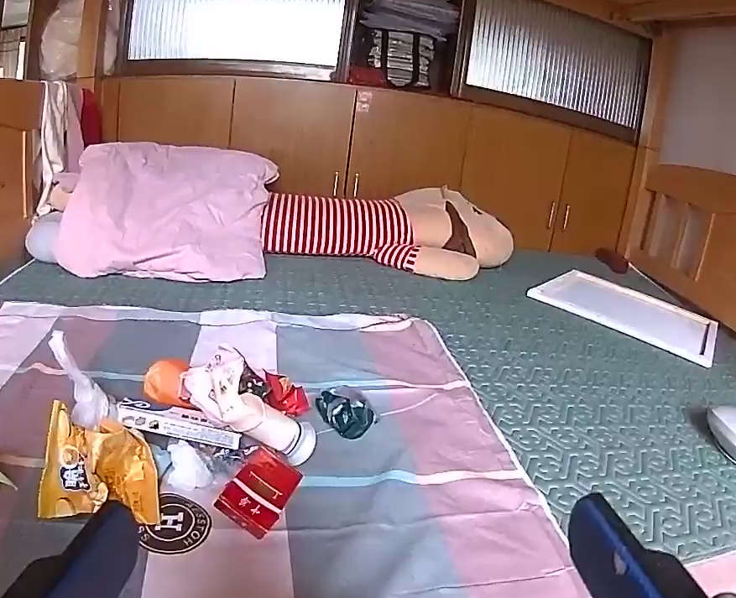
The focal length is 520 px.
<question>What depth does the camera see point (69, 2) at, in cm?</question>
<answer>roughly 131 centimeters</answer>
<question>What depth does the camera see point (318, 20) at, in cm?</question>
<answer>roughly 153 centimeters</answer>
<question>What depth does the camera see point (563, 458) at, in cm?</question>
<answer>roughly 62 centimeters</answer>
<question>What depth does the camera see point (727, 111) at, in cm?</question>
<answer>roughly 129 centimeters</answer>
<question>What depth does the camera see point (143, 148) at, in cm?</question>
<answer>roughly 126 centimeters</answer>
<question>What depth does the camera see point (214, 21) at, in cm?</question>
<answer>roughly 149 centimeters</answer>
